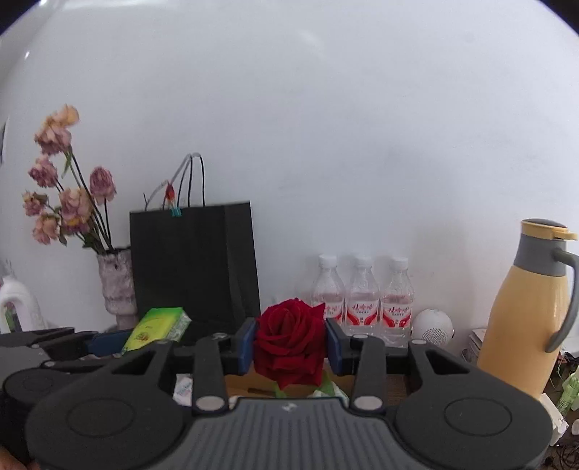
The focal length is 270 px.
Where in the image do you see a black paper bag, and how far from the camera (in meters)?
(195, 268), 0.446 meters

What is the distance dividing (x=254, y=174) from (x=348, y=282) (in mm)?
267

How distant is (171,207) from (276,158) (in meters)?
0.22

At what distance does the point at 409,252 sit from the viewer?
45.3 centimetres

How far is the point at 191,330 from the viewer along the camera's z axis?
478 mm

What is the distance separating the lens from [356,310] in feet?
1.47

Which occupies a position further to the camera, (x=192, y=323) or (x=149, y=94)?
(x=149, y=94)

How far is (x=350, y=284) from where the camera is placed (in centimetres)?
46.2

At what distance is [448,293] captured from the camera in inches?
17.64

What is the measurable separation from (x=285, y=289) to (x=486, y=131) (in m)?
0.51

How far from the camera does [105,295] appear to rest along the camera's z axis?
0.52m

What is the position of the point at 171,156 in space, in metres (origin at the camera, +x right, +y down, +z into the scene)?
(-0.267, -0.234, 0.532)

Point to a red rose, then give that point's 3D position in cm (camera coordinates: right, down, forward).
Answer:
[289,344], at (0.0, 3.9, 12.0)

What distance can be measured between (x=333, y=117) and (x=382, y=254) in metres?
0.27

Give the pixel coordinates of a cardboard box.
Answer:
(253,383)

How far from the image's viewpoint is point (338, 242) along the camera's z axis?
482 mm

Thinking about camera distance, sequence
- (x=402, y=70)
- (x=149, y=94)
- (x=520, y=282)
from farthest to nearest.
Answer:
(x=149, y=94) > (x=402, y=70) > (x=520, y=282)

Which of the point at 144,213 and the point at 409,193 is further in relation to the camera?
the point at 144,213

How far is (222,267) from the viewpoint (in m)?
0.42

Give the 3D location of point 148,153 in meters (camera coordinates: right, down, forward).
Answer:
(-0.342, -0.258, 0.545)
